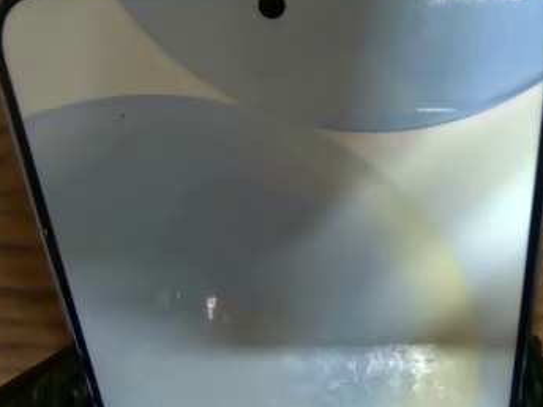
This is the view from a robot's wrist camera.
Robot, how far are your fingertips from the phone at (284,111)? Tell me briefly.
Estimated at 0.051 m.
